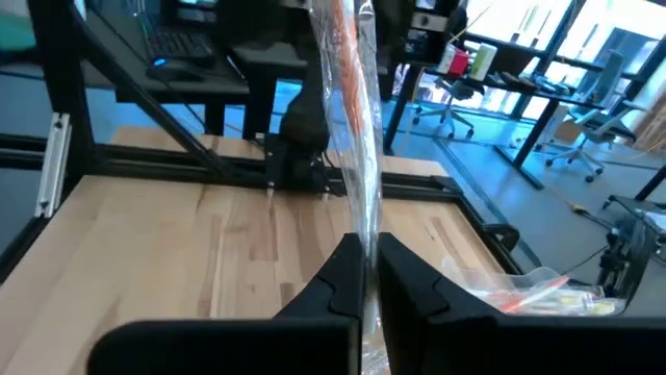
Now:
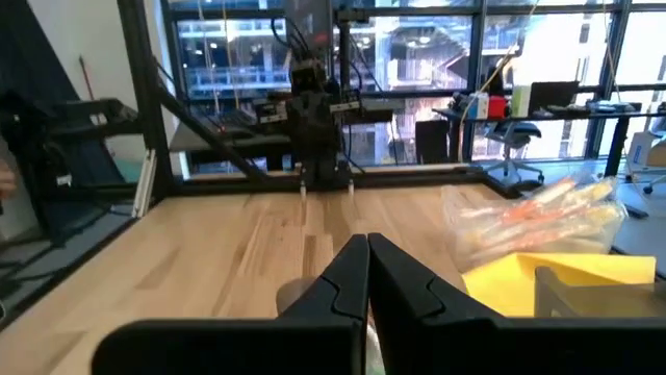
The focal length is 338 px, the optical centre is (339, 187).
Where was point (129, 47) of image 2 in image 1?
out of view
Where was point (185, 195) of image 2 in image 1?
[112, 176]
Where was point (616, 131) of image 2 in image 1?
[547, 108]
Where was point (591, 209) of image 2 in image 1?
hidden
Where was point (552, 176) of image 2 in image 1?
[480, 132]
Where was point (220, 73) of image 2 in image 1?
out of view
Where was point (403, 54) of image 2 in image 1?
out of view
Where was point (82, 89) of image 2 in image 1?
out of view
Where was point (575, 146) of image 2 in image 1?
[507, 107]
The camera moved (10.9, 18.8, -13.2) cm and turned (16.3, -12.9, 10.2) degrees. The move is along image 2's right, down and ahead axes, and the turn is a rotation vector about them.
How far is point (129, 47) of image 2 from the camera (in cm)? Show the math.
Same point in image 1: out of view, so can't triangulate
Estimated depth ~ 63.8 cm
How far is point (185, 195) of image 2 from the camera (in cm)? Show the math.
Same point in image 1: (112, 176)
Lens distortion: small
With the camera's turn undone = (112, 176) rotated by (-16.3, 12.9, -10.2) degrees = (212, 301)
Disparity in y = 301 - 195 = 106 px
Pixels from centre = 301 - 187 = 114 px
Depth = (focal length * move down - pixels from centre * move ahead) / disparity = (338 * 18.8 - 114 * (-13.2)) / 106 = (6354.4 - (-1504.8)) / 106 = 7859.2 / 106 = 74.1 cm
